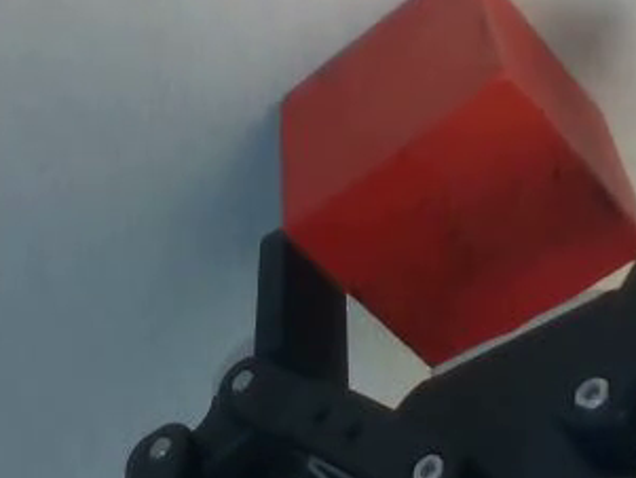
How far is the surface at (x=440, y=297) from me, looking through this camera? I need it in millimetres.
Depth: 238 millimetres.
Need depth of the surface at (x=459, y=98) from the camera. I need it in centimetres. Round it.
22 centimetres or so.
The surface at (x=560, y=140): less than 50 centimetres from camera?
yes
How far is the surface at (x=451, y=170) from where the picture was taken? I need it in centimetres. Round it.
The camera is 22 centimetres from the surface at (x=451, y=170).
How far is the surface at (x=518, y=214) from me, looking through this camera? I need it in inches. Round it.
It's roughly 9 inches from the lens.
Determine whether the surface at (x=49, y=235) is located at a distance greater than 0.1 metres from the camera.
yes
